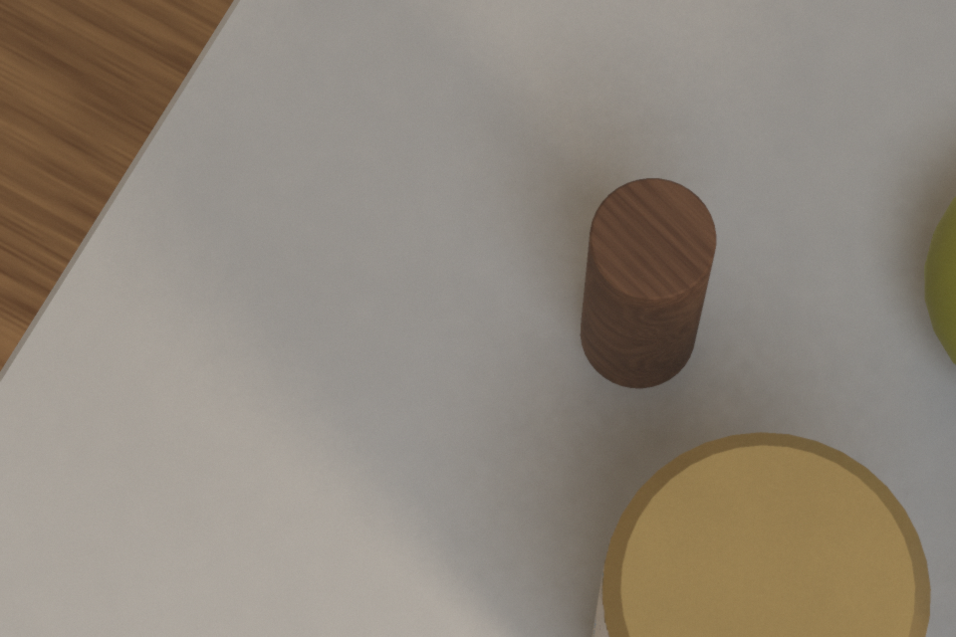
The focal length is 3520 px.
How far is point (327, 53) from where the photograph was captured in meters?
0.94

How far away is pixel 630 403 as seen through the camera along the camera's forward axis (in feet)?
3.00

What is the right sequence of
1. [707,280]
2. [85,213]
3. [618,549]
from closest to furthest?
[618,549]
[707,280]
[85,213]

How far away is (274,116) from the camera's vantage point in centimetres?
93.4

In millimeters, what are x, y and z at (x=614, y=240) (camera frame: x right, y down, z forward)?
(32, -19, 834)

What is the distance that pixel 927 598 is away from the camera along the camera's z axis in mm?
791

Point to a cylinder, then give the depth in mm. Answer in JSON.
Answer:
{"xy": [645, 282], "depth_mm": 831}

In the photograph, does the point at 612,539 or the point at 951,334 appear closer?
the point at 612,539

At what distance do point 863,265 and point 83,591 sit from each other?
22.0 centimetres

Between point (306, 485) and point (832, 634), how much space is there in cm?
17.6

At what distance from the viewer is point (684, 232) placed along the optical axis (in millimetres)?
834

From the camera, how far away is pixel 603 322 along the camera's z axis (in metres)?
0.87

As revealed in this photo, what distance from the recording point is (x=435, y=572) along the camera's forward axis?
901mm

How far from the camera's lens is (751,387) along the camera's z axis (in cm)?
91.4

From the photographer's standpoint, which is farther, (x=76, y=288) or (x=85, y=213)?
(x=85, y=213)

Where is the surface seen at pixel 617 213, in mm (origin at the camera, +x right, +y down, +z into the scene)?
(33, -25, 836)

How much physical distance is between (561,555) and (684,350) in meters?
0.06

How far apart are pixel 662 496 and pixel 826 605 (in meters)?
0.04
